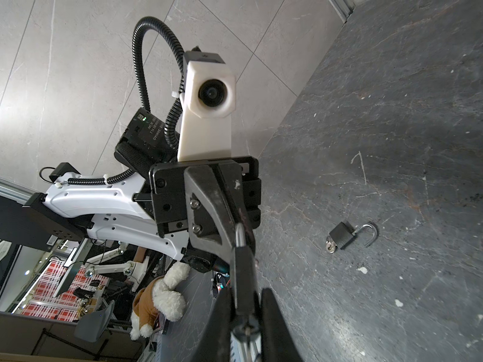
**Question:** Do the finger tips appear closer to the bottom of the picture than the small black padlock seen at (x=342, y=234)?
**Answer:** yes

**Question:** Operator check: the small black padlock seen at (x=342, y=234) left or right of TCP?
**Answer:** right

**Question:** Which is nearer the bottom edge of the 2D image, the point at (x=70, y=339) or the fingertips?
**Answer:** the point at (x=70, y=339)

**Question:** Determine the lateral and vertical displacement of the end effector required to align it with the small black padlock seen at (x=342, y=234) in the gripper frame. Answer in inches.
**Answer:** 6.0 in to the right, 5.0 in down

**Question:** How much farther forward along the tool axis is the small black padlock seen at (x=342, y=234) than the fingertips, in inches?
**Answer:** about 7.3 in

